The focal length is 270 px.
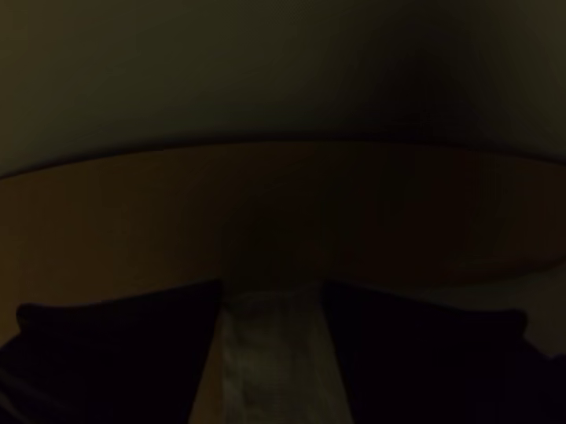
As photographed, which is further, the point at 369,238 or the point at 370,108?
the point at 370,108

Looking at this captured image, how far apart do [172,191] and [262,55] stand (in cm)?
8.6

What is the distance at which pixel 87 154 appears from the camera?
0.513 feet

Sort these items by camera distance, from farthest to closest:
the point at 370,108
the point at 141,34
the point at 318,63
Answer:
1. the point at 370,108
2. the point at 318,63
3. the point at 141,34

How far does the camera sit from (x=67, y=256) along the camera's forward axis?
11.8 cm

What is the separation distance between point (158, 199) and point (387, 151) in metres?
0.128

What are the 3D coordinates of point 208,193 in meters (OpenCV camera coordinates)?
(-0.037, -0.009, 0.133)

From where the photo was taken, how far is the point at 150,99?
0.140m

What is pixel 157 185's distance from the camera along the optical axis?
0.135 meters

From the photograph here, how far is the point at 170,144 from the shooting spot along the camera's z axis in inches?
6.18

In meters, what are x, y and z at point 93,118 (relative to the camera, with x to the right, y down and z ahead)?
(-0.126, -0.064, 0.142)

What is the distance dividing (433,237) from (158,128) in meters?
0.174

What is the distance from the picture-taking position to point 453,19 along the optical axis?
0.096 m

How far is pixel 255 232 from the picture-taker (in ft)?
0.411

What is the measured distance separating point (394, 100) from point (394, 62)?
0.098ft

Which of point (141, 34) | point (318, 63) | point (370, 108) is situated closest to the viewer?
point (141, 34)

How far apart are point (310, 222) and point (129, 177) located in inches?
4.12

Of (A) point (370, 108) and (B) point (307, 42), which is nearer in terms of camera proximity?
(B) point (307, 42)

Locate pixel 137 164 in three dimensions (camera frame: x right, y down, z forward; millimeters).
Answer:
(-84, -28, 141)

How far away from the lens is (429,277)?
4.56 inches

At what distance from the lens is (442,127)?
167 mm

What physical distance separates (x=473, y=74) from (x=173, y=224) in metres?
0.203

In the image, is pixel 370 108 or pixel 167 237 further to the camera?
pixel 370 108
